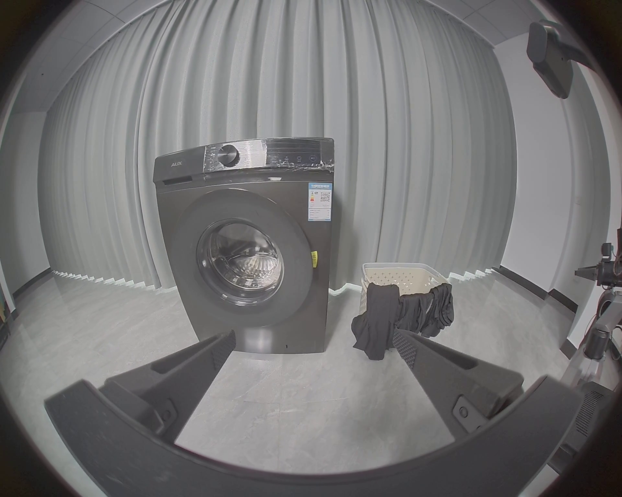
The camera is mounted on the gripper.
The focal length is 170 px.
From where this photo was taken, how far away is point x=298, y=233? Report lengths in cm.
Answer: 46.1
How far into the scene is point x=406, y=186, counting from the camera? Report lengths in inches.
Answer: 38.5
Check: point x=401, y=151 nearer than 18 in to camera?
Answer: Nope.
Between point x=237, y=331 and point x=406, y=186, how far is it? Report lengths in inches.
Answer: 49.1
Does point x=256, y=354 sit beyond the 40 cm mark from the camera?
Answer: Yep.
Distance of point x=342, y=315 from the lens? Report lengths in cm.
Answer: 95.1
